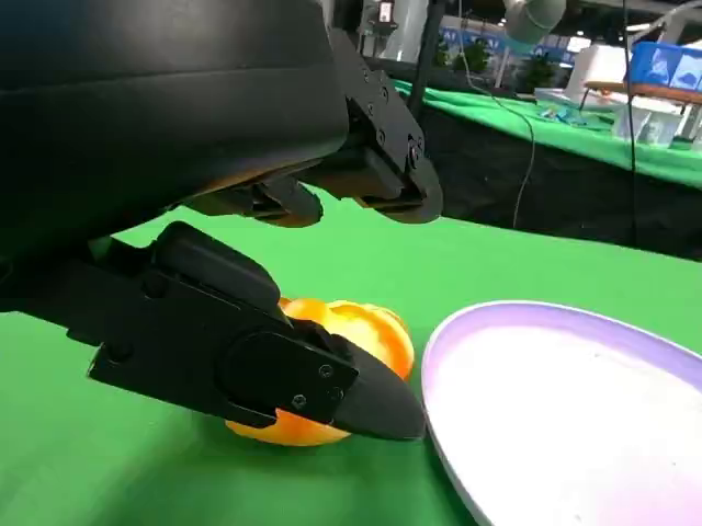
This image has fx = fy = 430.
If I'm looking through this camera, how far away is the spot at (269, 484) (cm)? Approx. 16.4 cm
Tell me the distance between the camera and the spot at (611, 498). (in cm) Approx. 17.7 cm
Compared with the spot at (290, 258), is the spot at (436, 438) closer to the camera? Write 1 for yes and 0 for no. 1
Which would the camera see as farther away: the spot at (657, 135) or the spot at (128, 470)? The spot at (657, 135)
